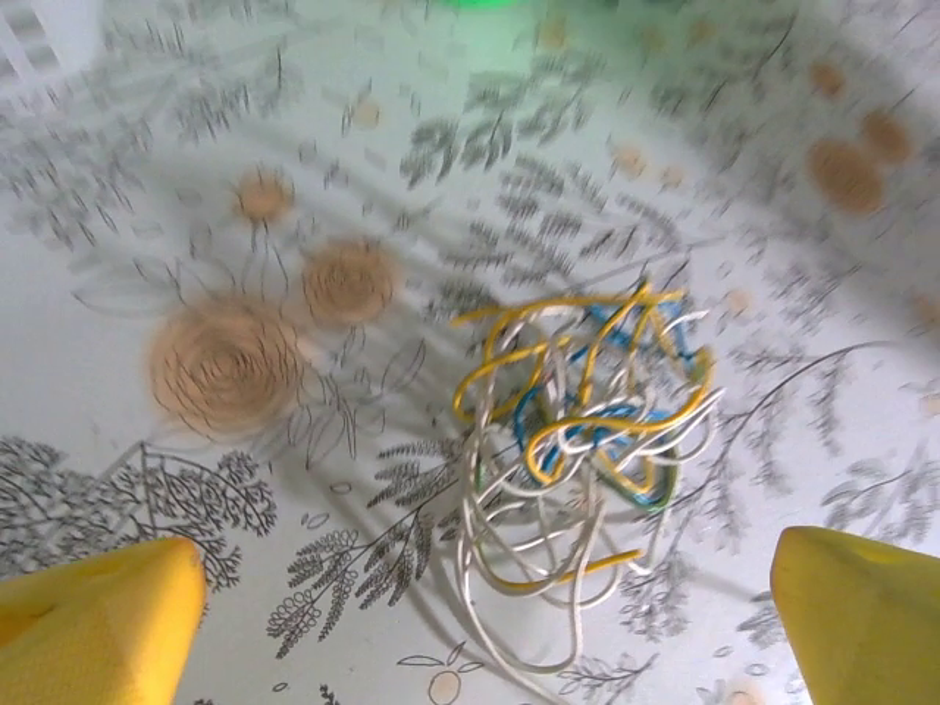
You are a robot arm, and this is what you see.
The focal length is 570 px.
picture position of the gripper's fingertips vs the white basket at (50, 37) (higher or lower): Lower.
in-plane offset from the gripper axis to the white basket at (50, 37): Left 112mm, up 81mm.
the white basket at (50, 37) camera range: 147mm.
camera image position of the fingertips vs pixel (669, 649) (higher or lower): Higher.
